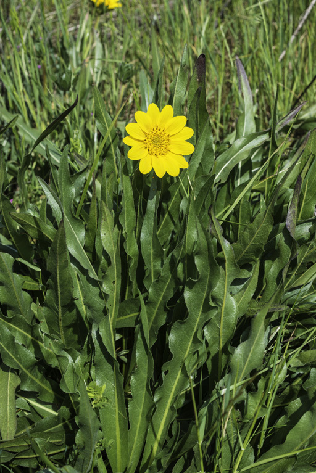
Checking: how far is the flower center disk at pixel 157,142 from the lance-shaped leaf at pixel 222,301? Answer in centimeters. 18.2 centimetres
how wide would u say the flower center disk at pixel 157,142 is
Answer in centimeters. 2.8 centimetres
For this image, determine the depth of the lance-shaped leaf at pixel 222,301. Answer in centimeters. 63.7 centimetres
